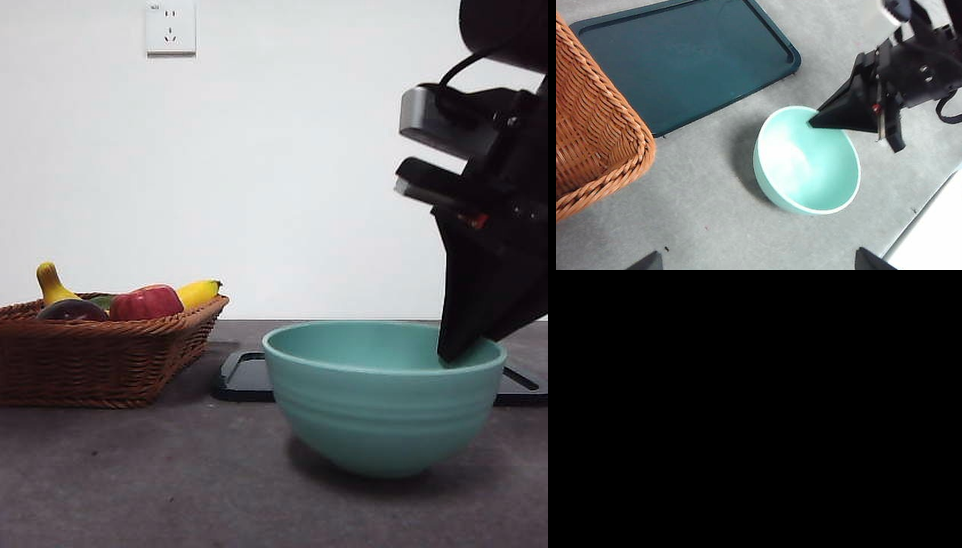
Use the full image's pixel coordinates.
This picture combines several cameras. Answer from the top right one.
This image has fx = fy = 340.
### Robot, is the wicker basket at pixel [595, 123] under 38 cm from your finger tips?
Yes

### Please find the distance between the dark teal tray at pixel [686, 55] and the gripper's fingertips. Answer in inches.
14.4

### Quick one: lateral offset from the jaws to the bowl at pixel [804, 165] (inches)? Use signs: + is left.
-2.1

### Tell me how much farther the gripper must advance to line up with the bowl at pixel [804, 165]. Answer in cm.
29.2

